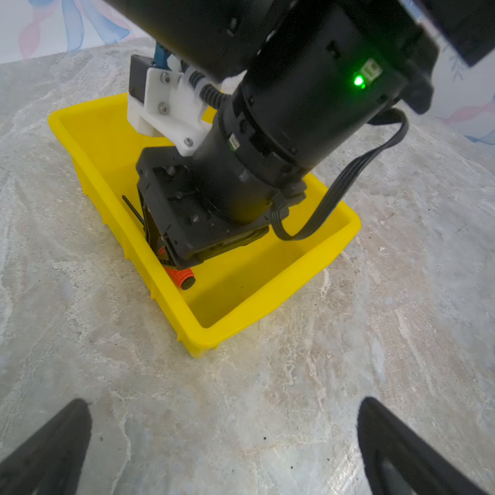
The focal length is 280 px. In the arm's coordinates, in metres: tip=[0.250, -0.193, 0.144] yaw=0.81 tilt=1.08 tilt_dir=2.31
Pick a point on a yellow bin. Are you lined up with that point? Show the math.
Yellow bin: at (245, 281)
Spot straight below the gripper: (197, 437)
Gap right in the picture ≈ 0.040 m
Gap up in the picture ≈ 0.121 m
Picture right, in the arm's axes = (cos(yaw), sin(yaw)) = (cos(0.81), sin(0.81)) = (0.689, 0.724)
Picture up, in the arm's axes = (-sin(yaw), cos(yaw)) = (-0.724, 0.689)
Move = gap right × picture right + gap up × picture up = 0.040 × (0.689, 0.724) + 0.121 × (-0.724, 0.689) = (-0.060, 0.112) m
Target = tip + move = (0.250, -0.193) + (-0.060, 0.112) = (0.190, -0.081) m
Distance to move = √((-0.060)² + 0.112²) = 0.127 m
Lined up (within 0.02 m)? 0.127 ≥ 0.02, so no
